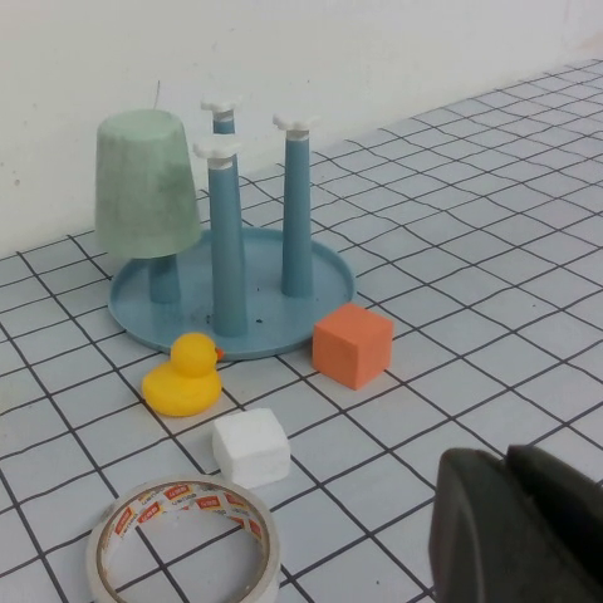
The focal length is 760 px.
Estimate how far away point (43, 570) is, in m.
0.392
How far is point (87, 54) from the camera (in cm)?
67.7
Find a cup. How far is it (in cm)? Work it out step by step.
Pixel: (145, 182)
Endpoints: (137, 111), (150, 257)
Span in the image = sqrt((150 - 137)**2 + (257 - 111)**2) = 147 px
True span ~ 10.5 cm
Depth = focal length * true span / span in the image = 760 * 10.5 / 147 = 54.3 cm
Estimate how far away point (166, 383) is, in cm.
48.1
